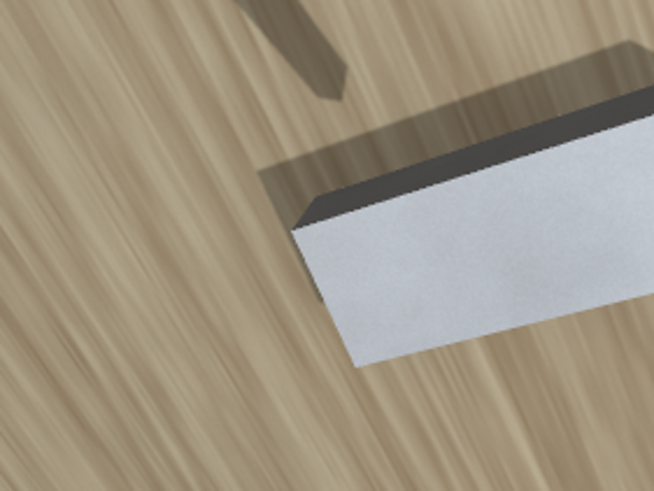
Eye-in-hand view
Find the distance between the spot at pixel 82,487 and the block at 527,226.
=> Around 18.7cm
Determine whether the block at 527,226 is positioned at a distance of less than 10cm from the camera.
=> Nope
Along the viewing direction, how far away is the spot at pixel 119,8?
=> Around 21.9cm
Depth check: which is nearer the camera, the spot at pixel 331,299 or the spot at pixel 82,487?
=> The spot at pixel 331,299
